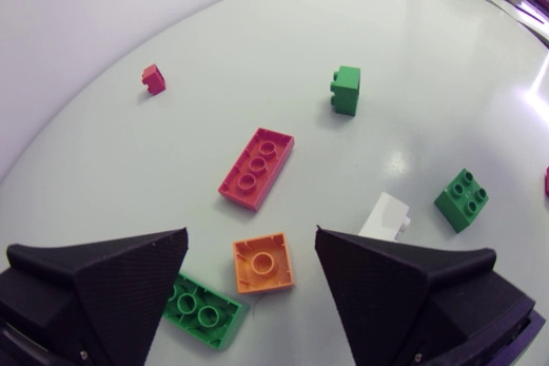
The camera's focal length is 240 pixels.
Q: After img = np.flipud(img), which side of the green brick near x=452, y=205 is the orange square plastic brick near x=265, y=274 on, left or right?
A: left
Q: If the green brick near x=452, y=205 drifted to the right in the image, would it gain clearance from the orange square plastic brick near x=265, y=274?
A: yes
